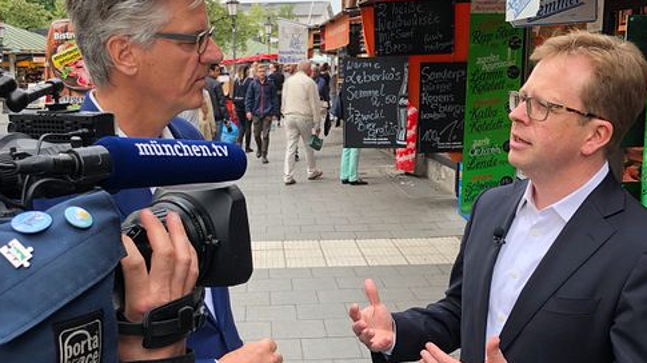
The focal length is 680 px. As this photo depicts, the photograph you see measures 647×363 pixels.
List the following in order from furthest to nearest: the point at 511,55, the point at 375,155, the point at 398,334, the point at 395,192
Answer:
the point at 375,155
the point at 395,192
the point at 511,55
the point at 398,334

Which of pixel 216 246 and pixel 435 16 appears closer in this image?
pixel 216 246

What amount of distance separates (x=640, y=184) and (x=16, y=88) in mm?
4856

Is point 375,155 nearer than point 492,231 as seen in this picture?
No

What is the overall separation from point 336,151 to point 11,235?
16.1 m

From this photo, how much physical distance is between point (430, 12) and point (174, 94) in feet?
24.9

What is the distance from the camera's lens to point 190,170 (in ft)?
3.80

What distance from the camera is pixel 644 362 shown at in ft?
5.58

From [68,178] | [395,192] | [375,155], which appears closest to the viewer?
[68,178]

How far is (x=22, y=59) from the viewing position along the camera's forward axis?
49.9 meters

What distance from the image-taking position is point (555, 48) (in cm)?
208

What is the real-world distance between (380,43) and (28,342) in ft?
29.0

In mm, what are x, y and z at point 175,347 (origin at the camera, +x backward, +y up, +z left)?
(-1036, -257, 230)

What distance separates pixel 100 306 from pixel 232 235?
330 millimetres

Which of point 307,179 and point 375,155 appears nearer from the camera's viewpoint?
point 307,179

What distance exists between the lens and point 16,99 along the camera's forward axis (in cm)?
130

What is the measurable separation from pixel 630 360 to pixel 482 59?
6528 mm

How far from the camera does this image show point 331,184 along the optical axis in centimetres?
1180

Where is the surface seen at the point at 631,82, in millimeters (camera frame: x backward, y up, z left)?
(-1986, 282, -874)

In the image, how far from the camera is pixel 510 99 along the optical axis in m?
7.51

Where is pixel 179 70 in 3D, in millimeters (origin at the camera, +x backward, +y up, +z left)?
(-1762, 291, 377)

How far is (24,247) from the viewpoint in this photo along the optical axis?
0.82 m

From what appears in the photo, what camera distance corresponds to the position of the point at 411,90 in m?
9.84
